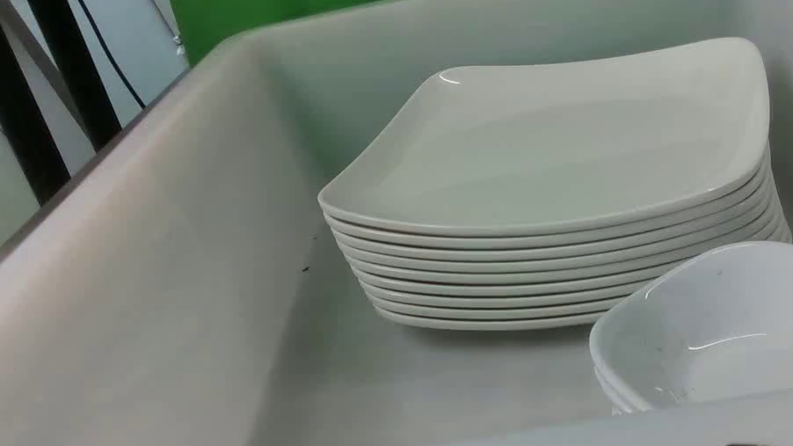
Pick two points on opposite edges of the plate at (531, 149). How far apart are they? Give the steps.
Actual size ≈ 24.1 cm
Edge pixels: (346, 168), (769, 121)
Size in pixels = √((769 − 346)² + (168 − 121)²) = 426 px
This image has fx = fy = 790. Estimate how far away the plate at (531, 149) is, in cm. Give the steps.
Depth = focal length × actual size / size in pixels = 790 × 24.1 / 426 = 44.7 cm
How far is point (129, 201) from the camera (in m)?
0.362
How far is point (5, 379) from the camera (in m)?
0.261
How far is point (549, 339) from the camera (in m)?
0.440
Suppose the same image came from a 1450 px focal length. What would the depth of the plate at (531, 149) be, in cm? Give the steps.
Depth = focal length × actual size / size in pixels = 1450 × 24.1 / 426 = 82.0 cm
